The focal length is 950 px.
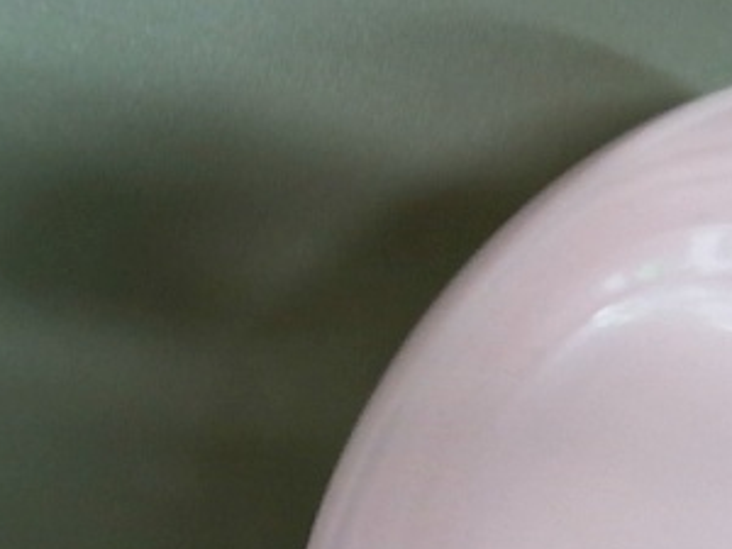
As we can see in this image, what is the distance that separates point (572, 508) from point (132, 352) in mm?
92

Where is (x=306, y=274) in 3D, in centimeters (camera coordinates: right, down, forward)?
(-1.2, 0.0, 19.7)

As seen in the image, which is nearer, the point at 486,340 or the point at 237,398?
the point at 486,340

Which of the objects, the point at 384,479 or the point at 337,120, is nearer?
the point at 384,479

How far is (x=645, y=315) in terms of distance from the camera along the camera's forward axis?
164mm

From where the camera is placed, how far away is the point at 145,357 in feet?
0.630

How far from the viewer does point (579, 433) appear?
0.166 metres

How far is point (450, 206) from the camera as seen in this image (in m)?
0.202

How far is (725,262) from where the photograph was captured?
0.542 feet

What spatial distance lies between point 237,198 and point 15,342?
0.172 feet

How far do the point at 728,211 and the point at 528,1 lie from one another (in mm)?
65

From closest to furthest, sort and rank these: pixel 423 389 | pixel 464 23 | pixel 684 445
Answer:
1. pixel 423 389
2. pixel 684 445
3. pixel 464 23

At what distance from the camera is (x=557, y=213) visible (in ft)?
0.478

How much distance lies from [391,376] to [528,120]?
0.258 ft

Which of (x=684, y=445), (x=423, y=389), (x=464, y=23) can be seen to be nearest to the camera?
(x=423, y=389)

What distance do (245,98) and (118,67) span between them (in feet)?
0.080

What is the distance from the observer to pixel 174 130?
0.185 metres

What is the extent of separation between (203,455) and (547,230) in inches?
3.68

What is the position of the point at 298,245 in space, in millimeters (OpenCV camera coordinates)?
(-14, -6, 195)

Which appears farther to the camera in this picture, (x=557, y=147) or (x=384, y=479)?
(x=557, y=147)

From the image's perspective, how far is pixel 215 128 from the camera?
187 mm

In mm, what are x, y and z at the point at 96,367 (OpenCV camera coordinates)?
(-55, 19, 190)

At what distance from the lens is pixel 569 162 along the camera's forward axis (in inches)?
8.15
